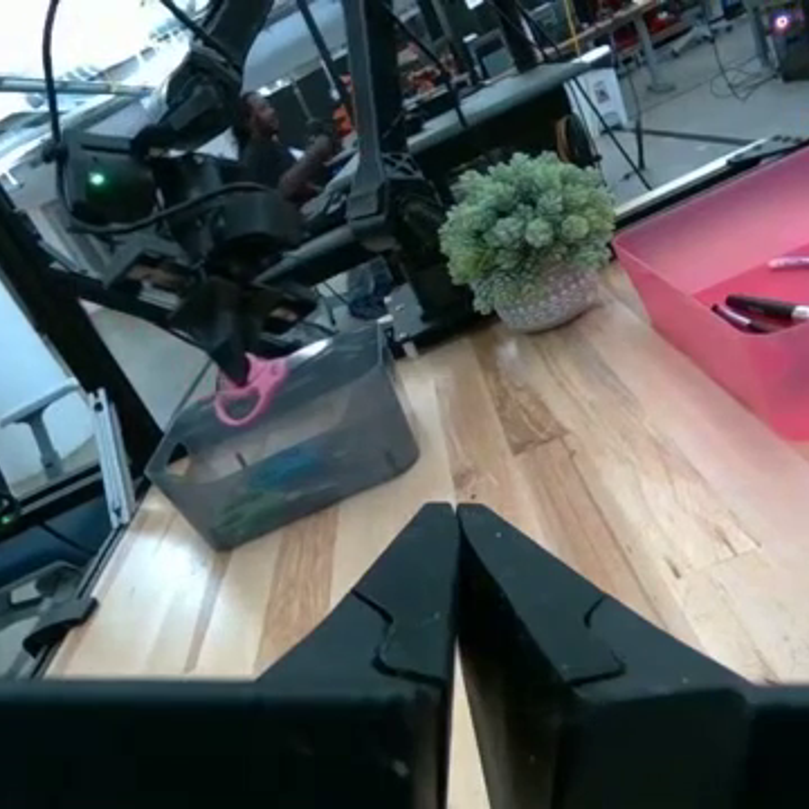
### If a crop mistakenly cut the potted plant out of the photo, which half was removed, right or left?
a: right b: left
a

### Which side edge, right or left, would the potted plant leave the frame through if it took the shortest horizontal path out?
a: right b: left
a

